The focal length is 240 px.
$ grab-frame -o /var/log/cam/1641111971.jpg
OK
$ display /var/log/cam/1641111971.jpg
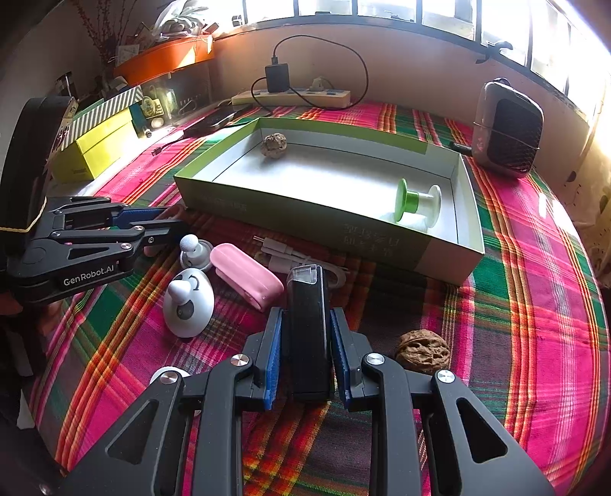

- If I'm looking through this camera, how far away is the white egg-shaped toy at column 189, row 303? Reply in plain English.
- In camera coordinates, the white egg-shaped toy at column 189, row 303 has a depth of 11.6 cm.
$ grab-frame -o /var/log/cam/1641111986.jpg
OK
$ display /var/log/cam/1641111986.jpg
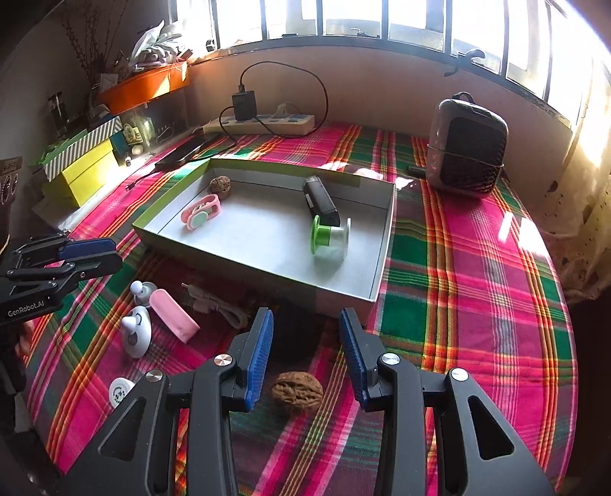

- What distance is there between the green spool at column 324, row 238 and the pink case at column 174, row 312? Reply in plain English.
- The actual distance between the green spool at column 324, row 238 and the pink case at column 174, row 312 is close to 13.1 cm.
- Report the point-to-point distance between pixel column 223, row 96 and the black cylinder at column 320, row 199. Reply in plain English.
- Taking depth into account, pixel column 223, row 96 and the black cylinder at column 320, row 199 are 52.8 cm apart.
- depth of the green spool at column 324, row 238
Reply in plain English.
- The distance between the lens and the green spool at column 324, row 238 is 19.2 cm.
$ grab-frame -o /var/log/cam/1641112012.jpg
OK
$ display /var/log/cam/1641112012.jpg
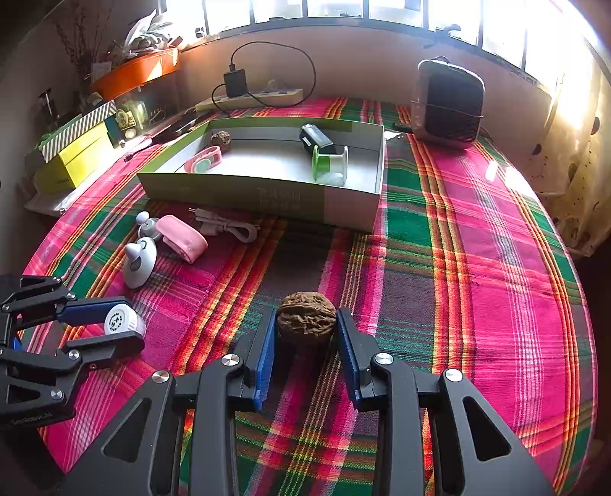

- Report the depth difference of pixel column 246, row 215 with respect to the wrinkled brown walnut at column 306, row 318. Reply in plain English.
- Relative to the wrinkled brown walnut at column 306, row 318, pixel column 246, row 215 is further back by 8.0 cm.
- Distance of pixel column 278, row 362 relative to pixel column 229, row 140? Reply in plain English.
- Straight-line distance, pixel column 229, row 140 to pixel column 278, row 362: 26.3 cm.
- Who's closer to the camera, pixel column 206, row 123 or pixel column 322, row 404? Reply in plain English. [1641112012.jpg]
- Measured from the camera, the closer of pixel column 206, row 123 and pixel column 322, row 404 is pixel column 322, row 404.
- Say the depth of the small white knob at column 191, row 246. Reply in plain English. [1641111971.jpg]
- The small white knob at column 191, row 246 appears at a camera distance of 13.1 cm.
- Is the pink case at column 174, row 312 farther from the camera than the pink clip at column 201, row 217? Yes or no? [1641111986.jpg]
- no
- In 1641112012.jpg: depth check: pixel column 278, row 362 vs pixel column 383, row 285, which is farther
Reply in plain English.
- Measured from the camera, the farther of pixel column 278, row 362 and pixel column 383, row 285 is pixel column 383, row 285.
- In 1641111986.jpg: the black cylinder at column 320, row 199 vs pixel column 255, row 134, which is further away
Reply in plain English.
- As for the black cylinder at column 320, row 199 and pixel column 255, row 134, the farther away is pixel column 255, row 134.
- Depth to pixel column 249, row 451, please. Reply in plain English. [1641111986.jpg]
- Pixel column 249, row 451 lies at roughly 10.4 cm from the camera.
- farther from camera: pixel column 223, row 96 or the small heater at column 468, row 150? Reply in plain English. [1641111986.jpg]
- Between pixel column 223, row 96 and the small heater at column 468, row 150, the greater distance from the camera belongs to pixel column 223, row 96.
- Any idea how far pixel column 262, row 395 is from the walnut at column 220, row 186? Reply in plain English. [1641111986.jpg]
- The straight-line distance between pixel column 262, row 395 and the walnut at column 220, row 186 is 22.0 cm.
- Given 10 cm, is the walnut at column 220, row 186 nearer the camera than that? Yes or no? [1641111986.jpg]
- no
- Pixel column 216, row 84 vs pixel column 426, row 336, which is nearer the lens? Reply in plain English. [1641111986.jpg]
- Measured from the camera, the closer of pixel column 216, row 84 and pixel column 426, row 336 is pixel column 426, row 336.
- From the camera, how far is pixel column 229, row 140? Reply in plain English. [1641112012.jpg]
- From the lens, pixel column 229, row 140 is about 26.2 cm away.
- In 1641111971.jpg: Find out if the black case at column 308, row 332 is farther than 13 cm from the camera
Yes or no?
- no
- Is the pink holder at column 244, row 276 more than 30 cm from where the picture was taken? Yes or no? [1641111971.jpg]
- no
